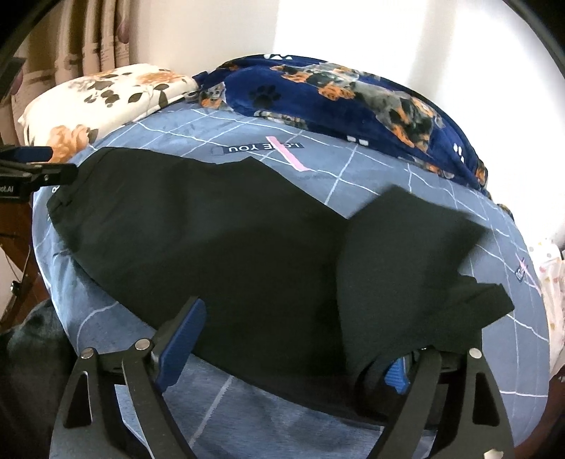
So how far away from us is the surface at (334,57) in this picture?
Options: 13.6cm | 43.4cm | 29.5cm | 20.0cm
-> 43.4cm
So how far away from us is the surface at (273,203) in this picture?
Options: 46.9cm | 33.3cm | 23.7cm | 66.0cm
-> 23.7cm
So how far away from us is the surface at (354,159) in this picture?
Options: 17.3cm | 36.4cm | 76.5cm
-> 36.4cm
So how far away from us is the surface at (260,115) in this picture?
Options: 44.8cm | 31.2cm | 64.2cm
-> 44.8cm
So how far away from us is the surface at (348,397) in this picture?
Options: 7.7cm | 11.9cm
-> 11.9cm
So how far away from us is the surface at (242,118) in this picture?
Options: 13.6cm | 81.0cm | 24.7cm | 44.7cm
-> 44.7cm
